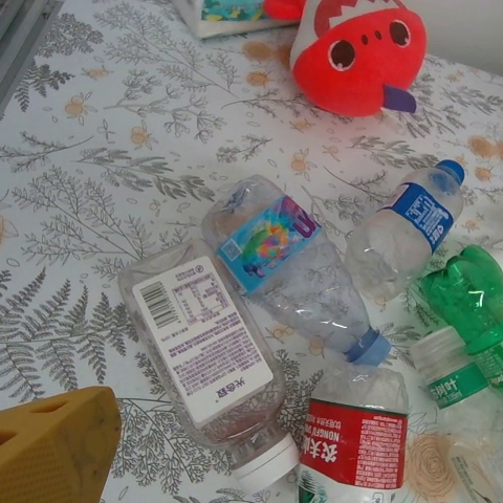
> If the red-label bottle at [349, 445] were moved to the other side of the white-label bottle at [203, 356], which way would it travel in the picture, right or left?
left
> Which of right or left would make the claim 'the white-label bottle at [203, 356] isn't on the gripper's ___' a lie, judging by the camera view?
left
